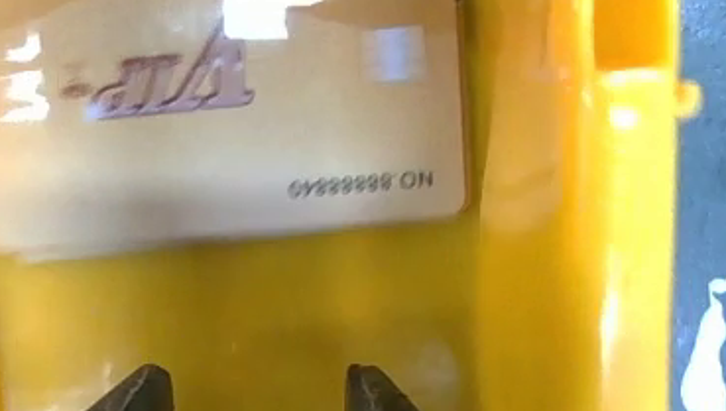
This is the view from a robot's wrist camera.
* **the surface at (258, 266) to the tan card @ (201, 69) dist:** 3.9 cm.
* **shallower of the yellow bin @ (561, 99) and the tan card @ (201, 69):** The yellow bin.
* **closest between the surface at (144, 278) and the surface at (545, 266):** The surface at (545, 266).
